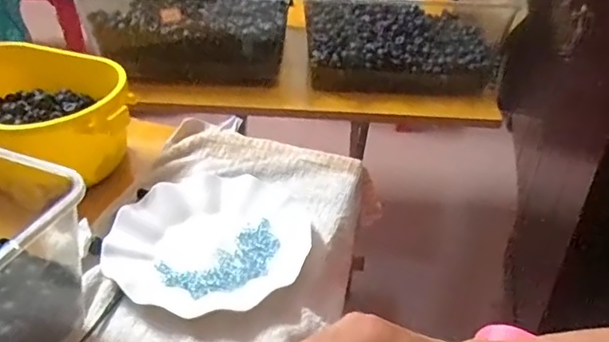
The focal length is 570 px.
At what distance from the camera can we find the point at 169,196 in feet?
1.931

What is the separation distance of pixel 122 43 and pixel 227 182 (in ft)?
1.023

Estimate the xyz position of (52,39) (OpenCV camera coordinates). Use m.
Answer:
(-0.787, -0.410, 1.787)

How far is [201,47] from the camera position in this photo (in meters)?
0.794

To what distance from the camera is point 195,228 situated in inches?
22.34

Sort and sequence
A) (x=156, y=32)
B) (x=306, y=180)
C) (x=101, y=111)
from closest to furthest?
1. (x=101, y=111)
2. (x=306, y=180)
3. (x=156, y=32)

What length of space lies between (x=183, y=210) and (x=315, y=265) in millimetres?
149

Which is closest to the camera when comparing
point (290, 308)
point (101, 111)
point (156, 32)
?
point (290, 308)

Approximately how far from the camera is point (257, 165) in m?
0.655

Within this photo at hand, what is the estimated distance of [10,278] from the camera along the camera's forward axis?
16.47 inches

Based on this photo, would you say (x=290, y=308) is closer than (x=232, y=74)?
Yes

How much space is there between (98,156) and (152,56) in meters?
0.257

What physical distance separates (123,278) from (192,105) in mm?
353

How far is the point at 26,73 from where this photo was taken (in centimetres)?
70.6

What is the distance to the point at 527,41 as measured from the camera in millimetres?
1177

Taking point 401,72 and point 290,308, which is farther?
point 401,72

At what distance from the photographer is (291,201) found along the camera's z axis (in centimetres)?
59.5

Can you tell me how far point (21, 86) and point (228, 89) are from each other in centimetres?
26.3

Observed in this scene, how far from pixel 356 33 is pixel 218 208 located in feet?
1.324

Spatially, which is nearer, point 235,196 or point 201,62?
point 235,196

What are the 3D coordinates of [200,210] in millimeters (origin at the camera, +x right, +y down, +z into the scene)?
(-107, 41, 587)

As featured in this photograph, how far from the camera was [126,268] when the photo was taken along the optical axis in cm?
50.1

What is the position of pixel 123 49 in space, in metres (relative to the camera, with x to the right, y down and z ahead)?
(-0.254, -0.170, 0.802)
